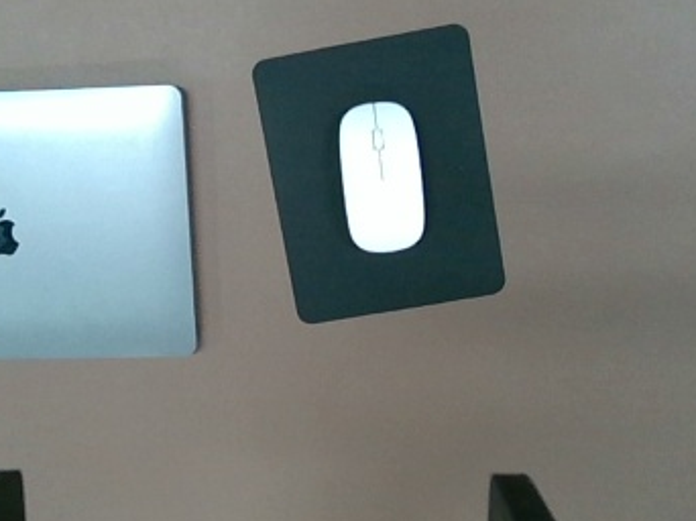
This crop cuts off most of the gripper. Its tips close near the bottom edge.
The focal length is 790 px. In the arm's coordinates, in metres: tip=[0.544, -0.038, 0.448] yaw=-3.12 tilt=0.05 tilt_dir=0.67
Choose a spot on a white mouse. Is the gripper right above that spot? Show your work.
White mouse: pixel (377, 131)
Where the gripper would land: (316, 227)
Error right in the picture ≈ 0.046 m
Error up in the picture ≈ 0.074 m
Picture right, in the arm's axes = (cos(yaw), sin(yaw)) = (cos(-3.12), sin(-3.12)) = (-1.000, -0.022)
Picture up, in the arm's axes = (-sin(yaw), cos(yaw)) = (0.022, -1.000)
Move = error right · picture right + error up · picture up = 0.046 · (-1.000, -0.022) + 0.074 · (0.022, -1.000) = (-0.044, -0.075) m
Target = tip + move = (0.544, -0.038) + (-0.044, -0.075) = (0.500, -0.113) m
Distance to move = √((-0.044)² + (-0.075)²) = 0.087 m
Lined up (within 0.02 m)? 0.087 ≥ 0.02, so no
